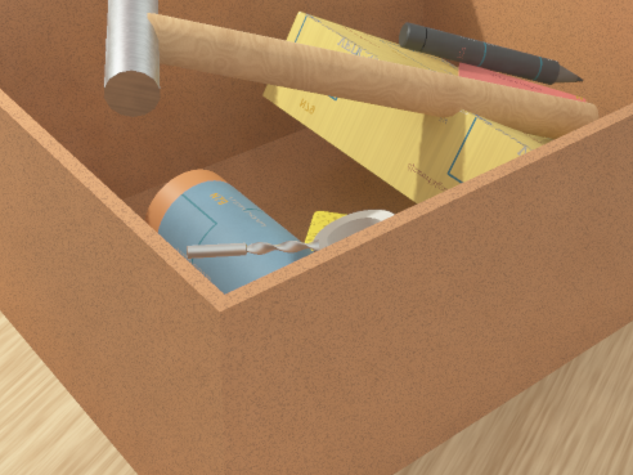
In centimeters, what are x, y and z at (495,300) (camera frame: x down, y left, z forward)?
(3.2, -9.0, 52.8)

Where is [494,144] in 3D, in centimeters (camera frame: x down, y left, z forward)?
(-5.1, -9.8, 57.7)

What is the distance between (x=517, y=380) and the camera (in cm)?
59.2

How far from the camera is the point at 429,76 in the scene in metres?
0.587

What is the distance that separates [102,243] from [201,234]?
14.7 cm

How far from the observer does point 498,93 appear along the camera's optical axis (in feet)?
1.964

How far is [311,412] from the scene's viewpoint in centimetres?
47.1

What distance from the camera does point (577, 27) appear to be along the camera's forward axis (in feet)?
2.353

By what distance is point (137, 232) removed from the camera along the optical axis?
0.432 m

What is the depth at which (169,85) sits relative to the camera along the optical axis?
0.709 meters

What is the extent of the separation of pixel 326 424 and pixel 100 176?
30.0 cm

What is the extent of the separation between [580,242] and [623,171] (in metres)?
0.043

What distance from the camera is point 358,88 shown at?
0.576m
